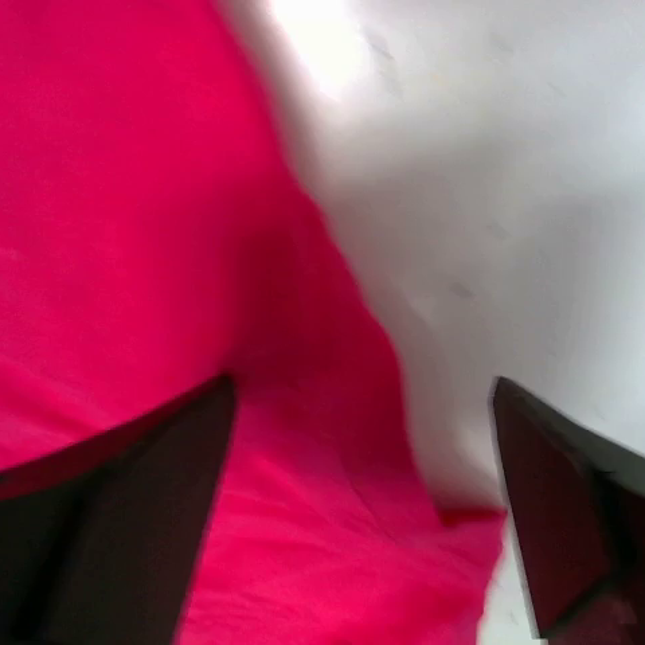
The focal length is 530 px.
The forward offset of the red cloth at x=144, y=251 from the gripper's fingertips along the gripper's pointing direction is 0.04m.
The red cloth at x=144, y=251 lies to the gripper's left.
